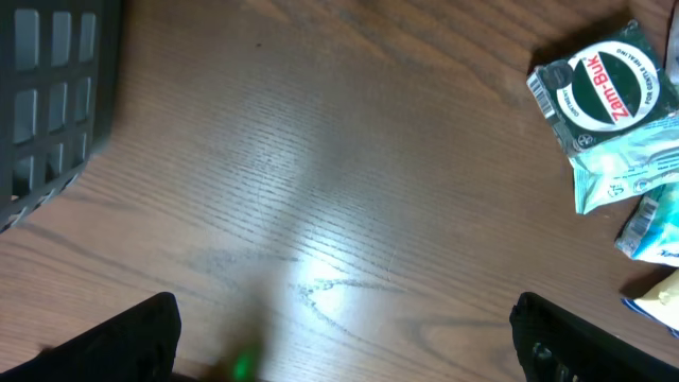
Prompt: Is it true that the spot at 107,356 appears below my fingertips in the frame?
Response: Yes.

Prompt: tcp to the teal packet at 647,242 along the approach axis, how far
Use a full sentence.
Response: The remaining forward travel before the fingers are even with the teal packet at 647,242 is 0.150 m.

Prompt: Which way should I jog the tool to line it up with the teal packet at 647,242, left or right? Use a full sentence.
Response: To center on the teal packet at 647,242, the arm must translate right.

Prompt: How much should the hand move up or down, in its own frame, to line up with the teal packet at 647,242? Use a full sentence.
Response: The gripper's vertical error to the teal packet at 647,242, expressed in its own frame, is 0.079 m down.

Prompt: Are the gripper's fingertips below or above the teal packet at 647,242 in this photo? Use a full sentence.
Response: In the photo, the gripper's fingertips are below the teal packet at 647,242.

